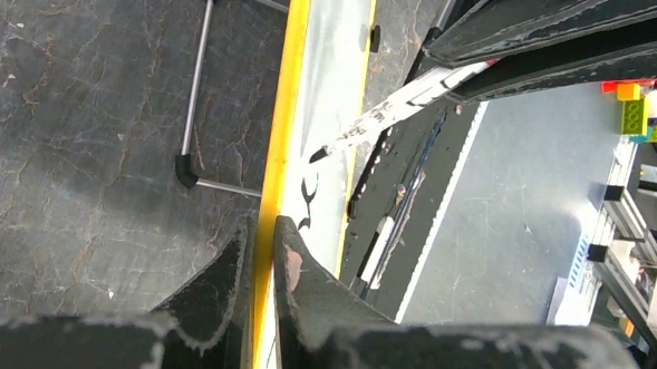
The marker at 438,80 sits on which side of the fingers, left or right?
A: right
B: left
Answer: A
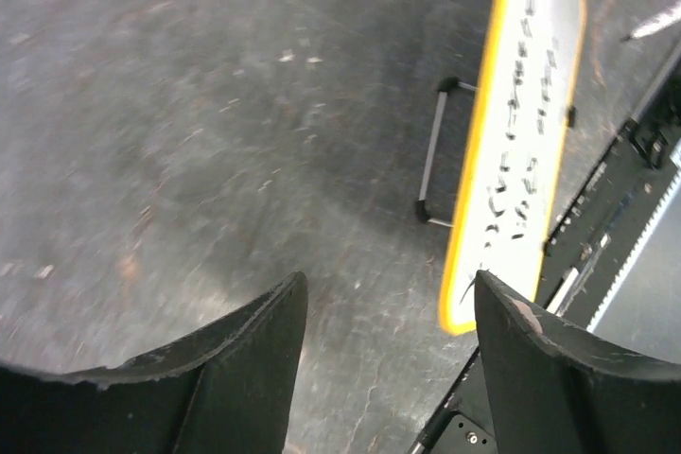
The board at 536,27 sits on which side of the fingers, left or right?
A: left
B: right
Answer: B
